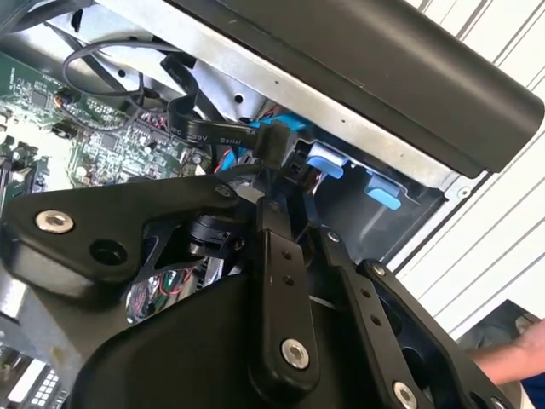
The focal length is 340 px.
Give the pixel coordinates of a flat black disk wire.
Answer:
[209,131]

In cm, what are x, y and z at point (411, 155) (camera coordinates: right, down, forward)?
(5.4, -1.8, 12.9)

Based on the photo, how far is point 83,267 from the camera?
2.50 inches

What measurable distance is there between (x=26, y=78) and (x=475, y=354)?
2.645ft

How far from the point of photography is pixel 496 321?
0.699 metres

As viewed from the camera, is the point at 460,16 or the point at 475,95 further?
the point at 460,16

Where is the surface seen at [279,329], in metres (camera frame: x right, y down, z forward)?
(0.002, 0.026, 0.069)

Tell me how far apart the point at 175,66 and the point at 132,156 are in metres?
0.158

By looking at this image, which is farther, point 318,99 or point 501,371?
point 501,371

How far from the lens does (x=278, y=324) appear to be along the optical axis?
70mm

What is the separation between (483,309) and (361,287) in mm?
413

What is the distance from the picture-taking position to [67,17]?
167mm

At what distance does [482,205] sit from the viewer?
13.23 inches

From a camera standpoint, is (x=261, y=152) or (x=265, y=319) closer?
(x=265, y=319)

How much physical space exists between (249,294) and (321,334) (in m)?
0.020

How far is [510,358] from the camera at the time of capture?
60.3 centimetres

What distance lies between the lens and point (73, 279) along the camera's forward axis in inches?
2.49

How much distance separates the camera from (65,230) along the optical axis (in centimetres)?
6.8
